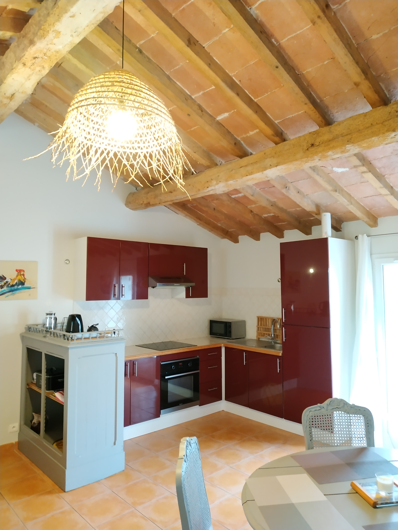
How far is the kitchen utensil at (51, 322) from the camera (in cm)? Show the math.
Edge pixels: (51, 311), (50, 329)
Physical span ≈ 18.1 cm
Span in the image = √((51 - 50)² + (329 - 311)²) = 18 px
Focal length ≈ 370 px
Distance from the camera = focal length · physical span / span in the image = 370 · 18.1 / 18 = 372.1 cm
